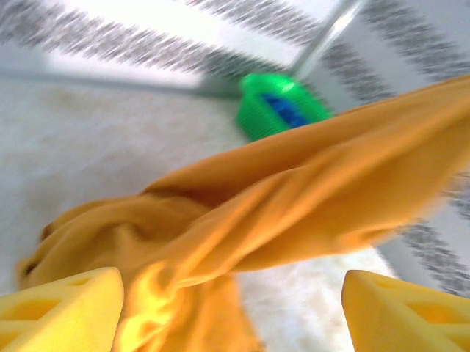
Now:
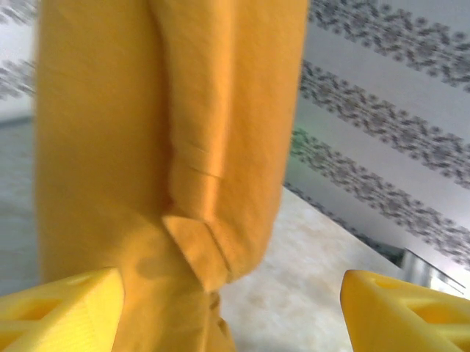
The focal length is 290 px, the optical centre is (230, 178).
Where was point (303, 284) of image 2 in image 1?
hidden
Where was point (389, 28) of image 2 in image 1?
out of view
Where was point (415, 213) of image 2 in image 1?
out of view
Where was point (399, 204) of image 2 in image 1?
[464, 286]
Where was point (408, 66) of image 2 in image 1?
out of view
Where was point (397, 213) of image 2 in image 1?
[458, 292]
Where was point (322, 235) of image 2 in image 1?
hidden
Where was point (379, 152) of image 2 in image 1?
[464, 235]
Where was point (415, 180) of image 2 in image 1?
out of view
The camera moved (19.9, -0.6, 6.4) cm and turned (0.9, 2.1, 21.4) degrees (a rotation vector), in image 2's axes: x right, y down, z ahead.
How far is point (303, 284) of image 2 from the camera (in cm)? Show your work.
Match in image 1: hidden, so can't triangulate
Estimated depth ≈ 45.7 cm
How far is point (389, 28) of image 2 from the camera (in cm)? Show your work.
Match in image 1: out of view, so can't triangulate
Estimated depth ≈ 48.2 cm
